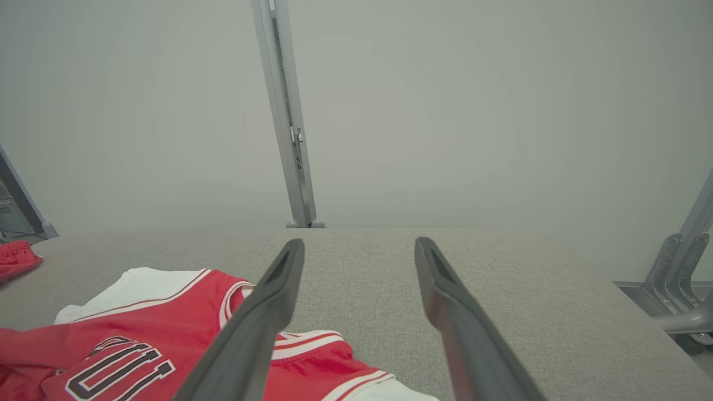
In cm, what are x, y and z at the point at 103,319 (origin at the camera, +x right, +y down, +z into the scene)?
(-25.2, 9.5, 26.6)

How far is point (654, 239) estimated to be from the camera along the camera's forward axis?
2.227ft

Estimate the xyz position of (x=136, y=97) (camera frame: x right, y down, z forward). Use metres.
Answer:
(-0.578, -0.333, 0.706)

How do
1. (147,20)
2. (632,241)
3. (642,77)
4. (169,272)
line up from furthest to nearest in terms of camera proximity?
(632,241) → (147,20) → (642,77) → (169,272)

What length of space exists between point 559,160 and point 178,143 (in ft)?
3.206

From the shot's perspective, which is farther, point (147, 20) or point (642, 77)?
point (147, 20)

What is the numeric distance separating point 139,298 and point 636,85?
0.956m

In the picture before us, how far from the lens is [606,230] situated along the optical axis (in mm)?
690

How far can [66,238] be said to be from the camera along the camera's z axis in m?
0.550

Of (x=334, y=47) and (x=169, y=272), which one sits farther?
(x=334, y=47)

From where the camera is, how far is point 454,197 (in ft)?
2.363

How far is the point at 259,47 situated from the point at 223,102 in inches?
6.53

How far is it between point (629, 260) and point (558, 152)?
39.1cm

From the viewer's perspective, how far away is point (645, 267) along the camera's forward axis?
0.719 meters

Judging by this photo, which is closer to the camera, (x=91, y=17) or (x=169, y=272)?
(x=169, y=272)

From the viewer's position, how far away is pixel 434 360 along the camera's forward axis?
250 mm

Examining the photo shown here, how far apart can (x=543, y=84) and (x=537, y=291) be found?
48.4 centimetres

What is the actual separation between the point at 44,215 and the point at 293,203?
0.966 meters

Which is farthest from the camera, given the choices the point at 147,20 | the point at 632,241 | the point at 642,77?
the point at 632,241

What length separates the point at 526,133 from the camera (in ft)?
2.039

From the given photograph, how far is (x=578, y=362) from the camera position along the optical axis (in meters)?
0.242

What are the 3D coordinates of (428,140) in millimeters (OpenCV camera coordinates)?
(175, -202, 664)

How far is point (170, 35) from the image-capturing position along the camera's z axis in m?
0.625
